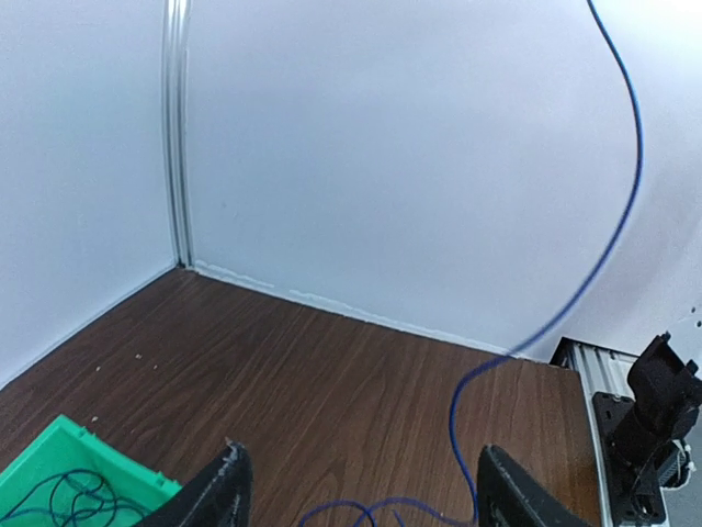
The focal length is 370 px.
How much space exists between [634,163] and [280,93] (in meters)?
0.512

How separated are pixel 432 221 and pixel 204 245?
1.416ft

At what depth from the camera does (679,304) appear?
43.0 cm

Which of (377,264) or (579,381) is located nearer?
(579,381)

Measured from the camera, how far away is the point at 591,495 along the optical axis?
0.283 metres

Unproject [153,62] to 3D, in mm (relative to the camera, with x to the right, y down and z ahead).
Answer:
(-346, -357, 482)

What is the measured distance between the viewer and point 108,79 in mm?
413

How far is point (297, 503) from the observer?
0.923 feet

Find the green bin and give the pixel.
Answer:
(44, 455)

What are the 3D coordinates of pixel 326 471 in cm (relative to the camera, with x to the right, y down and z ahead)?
(-3.1, 18.6, 31.5)

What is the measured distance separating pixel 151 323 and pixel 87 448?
0.928 ft

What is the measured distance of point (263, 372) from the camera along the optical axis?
424 millimetres

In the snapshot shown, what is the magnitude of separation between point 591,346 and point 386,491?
0.419 metres

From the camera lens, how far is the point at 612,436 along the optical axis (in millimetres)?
331

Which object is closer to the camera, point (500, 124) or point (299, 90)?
point (500, 124)

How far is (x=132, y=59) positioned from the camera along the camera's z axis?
440 mm

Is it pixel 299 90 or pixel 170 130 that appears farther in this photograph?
pixel 170 130

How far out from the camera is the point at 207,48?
49.7 centimetres
